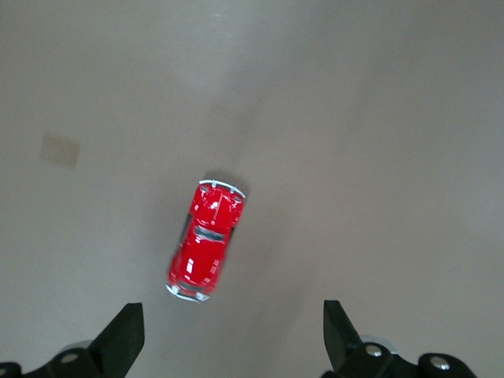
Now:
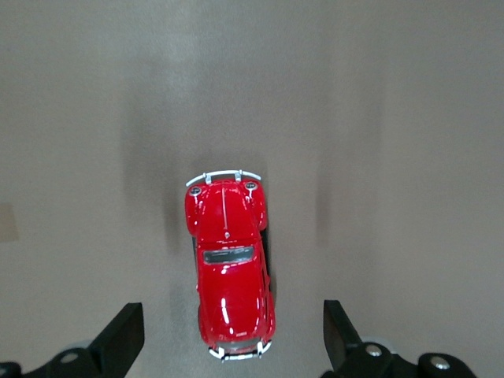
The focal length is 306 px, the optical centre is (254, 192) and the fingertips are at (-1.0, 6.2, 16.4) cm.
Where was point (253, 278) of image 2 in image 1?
[215, 253]
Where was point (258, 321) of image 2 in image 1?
[207, 280]
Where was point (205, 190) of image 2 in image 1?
[210, 190]
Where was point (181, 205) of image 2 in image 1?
[190, 192]
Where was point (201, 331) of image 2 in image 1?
[171, 272]
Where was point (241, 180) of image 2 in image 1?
[233, 193]
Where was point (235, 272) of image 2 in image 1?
[207, 245]
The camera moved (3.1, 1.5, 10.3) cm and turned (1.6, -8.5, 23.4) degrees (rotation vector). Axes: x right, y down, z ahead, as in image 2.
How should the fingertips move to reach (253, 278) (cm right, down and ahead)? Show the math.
Match in image 1: (215, 253)
Lens distortion: small
Corrected for the turn = (215, 253) rotated by (-1.6, 8.5, -23.4) degrees = (288, 263)
Disparity in x = 288 - 253 = 35 px
Pixels from centre = 288 - 254 = 34 px
Depth = (focal length * move right - pixels from centre * move ahead) / disparity = (306 * 3.1 - 34 * 10.3) / 35 = (948.6 - 350.2) / 35 = 598.4 / 35 = 17.1 cm
Right of the camera = (x - centre x) * depth / focal length = (253 - 254) * 17.1 / 306 = -0.1 cm
Down from the camera = (y - centre y) * depth / focal length = (278 - 192) * 17.1 / 306 = 4.8 cm
Offset = (right, down, depth) - fingertips = (-0.1, 4.8, 17.1) - (-1.0, 6.2, 16.4) = (0.9, -1.4, 0.7) cm
Would closing now pinch that exact spot? maybe
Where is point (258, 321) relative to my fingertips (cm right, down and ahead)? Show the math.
Match in image 1: (207, 280)
Lens distortion: small
Corrected for the turn = (207, 280) rotated by (-1.6, 8.5, -23.4) degrees = (292, 291)
Disparity in x = 292 - 258 = 34 px
Pixels from centre = 292 - 254 = 38 px
Depth = (focal length * move right - pixels from centre * move ahead) / disparity = (306 * 3.1 - 38 * 10.3) / 34 = (948.6 - 391.4) / 34 = 557.2 / 34 = 16.4 cm
Right of the camera = (x - centre x) * depth / focal length = (258 - 254) * 16.4 / 306 = 0.2 cm
Down from the camera = (y - centre y) * depth / focal length = (321 - 192) * 16.4 / 306 = 6.9 cm
Offset = (right, down, depth) - fingertips = (0.2, 6.9, 16.4) - (-1.0, 6.2, 16.4) = (1.2, 0.7, 0.0) cm
Would closing now pinch that exact spot? yes
